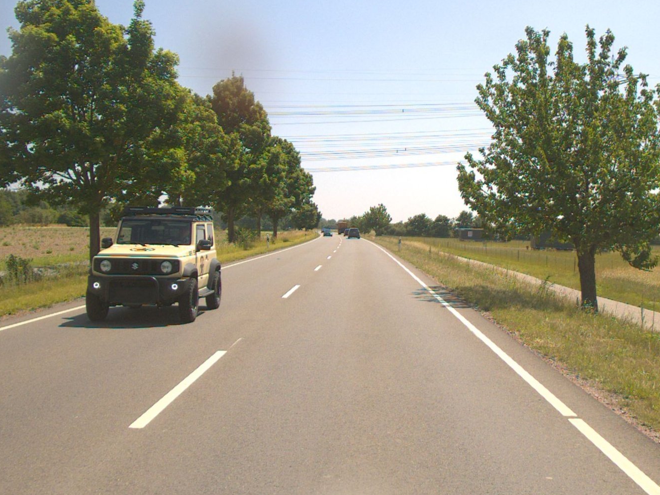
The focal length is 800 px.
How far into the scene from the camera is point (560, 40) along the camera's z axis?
61.2ft

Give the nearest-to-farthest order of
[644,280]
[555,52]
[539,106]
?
[539,106], [555,52], [644,280]

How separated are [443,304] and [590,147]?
5.29 metres

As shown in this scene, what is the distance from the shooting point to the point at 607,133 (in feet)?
63.0

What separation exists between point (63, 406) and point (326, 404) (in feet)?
7.34

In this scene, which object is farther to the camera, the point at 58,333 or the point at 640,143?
the point at 640,143

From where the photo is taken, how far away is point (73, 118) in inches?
1105

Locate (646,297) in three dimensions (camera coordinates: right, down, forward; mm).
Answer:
(13189, 1986, 32831)

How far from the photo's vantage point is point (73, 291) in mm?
18638

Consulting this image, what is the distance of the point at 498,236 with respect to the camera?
21317mm

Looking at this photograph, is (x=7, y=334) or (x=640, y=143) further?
(x=640, y=143)

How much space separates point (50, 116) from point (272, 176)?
104 feet

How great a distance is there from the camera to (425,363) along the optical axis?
9.19 metres

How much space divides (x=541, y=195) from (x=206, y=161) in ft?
84.2

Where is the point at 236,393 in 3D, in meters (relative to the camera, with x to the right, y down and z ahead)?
(-0.87, 1.29, 7.58)

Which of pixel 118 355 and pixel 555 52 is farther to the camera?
pixel 555 52

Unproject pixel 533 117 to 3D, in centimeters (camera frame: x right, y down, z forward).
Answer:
(501, -306, 1949)

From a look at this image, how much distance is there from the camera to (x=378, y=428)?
6.27 metres

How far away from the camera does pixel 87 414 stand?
6622mm

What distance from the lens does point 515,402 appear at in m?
7.12

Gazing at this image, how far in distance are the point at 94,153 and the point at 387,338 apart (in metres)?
17.4

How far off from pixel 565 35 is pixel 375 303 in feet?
25.8

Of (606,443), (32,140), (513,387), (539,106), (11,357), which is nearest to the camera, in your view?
(606,443)
